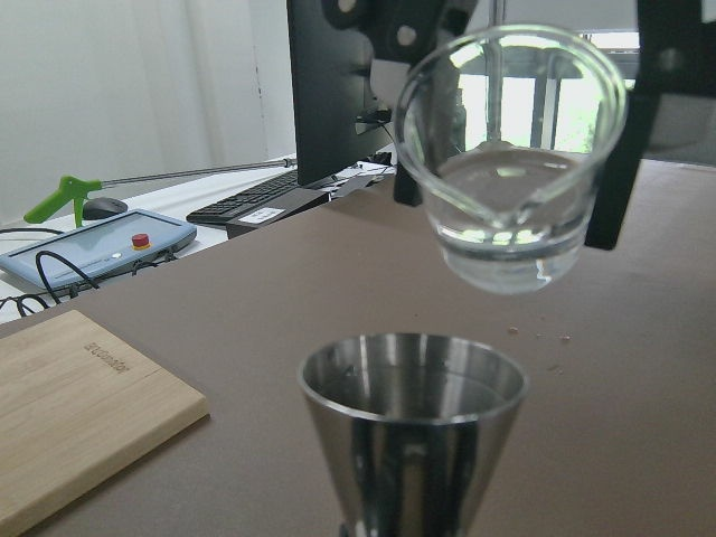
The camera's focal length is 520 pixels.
Tell me the distance between the surface at x=446, y=499 and the surface at x=163, y=189. (Unit: inches)

About 55.8 in.

What's the range from the camera to the surface at x=163, y=189, in inches?

About 54.4 in.

Check: the surface at x=446, y=499 nearer than 2.2 in to camera?

No.

If I'm looking through this camera, how far away is the surface at x=388, y=307, in inches?

About 22.0 in.

Looking at this photo, would you say the surface at x=83, y=415 is nearer to the camera than the surface at x=510, y=113?

No.

Estimate the camera's range to the surface at x=324, y=365. (Unit: inches)

About 4.5 in.

